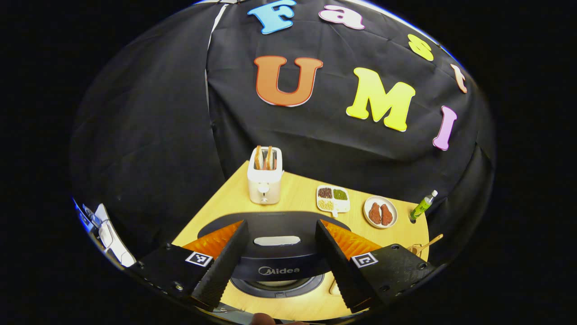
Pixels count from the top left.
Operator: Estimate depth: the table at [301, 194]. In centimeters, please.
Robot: 62.4 centimeters
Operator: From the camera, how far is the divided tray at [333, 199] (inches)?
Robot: 23.6 inches
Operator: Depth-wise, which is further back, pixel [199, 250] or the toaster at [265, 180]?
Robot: The toaster at [265, 180]
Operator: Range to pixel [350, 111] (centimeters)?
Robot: 59.6 centimeters
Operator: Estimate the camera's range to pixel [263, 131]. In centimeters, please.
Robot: 74.8 centimeters
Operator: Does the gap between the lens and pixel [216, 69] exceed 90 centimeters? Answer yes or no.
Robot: No
